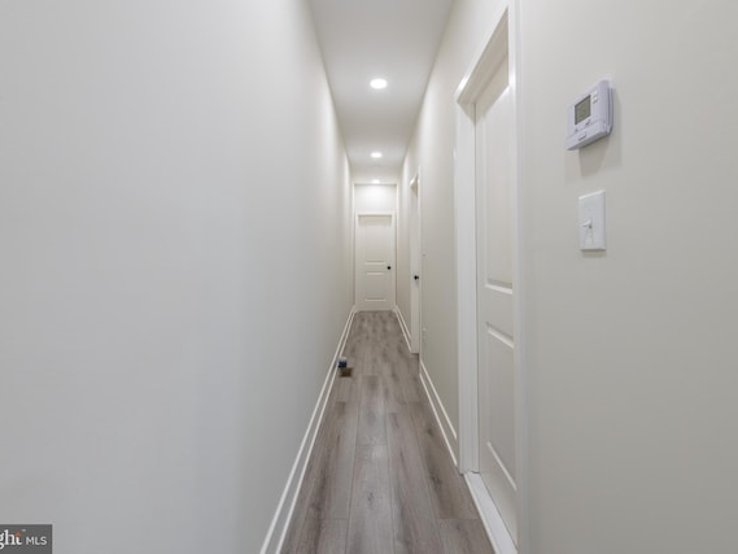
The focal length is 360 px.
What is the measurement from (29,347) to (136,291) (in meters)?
0.19

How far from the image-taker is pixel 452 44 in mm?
2226

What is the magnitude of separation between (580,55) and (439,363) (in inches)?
84.2

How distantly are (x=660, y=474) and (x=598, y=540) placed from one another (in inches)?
11.7

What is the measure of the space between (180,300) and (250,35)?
973 millimetres

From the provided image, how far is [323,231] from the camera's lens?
3.01m

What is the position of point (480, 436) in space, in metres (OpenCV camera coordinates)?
(0.59, 0.84, 1.87)

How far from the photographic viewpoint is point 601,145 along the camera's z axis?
2.57ft

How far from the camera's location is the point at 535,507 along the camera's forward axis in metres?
1.09

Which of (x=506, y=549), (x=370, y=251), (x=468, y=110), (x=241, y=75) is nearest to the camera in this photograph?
(x=241, y=75)

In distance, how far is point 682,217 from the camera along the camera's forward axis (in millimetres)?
581

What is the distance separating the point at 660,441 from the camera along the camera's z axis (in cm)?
63

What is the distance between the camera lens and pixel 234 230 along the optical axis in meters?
1.05

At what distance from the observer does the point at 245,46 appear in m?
1.16

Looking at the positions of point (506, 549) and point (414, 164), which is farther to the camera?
point (414, 164)

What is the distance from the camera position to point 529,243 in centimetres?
112

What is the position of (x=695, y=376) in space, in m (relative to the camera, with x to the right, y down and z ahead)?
(0.53, 0.16, 0.57)

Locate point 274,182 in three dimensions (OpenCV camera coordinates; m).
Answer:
(-0.39, -0.39, 1.49)

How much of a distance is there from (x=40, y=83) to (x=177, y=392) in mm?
554

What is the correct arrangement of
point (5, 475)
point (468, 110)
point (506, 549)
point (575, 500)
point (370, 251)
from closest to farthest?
point (5, 475)
point (575, 500)
point (506, 549)
point (468, 110)
point (370, 251)

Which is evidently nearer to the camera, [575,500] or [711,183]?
[711,183]

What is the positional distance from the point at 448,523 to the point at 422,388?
1.66m

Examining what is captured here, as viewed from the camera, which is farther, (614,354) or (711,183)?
(614,354)
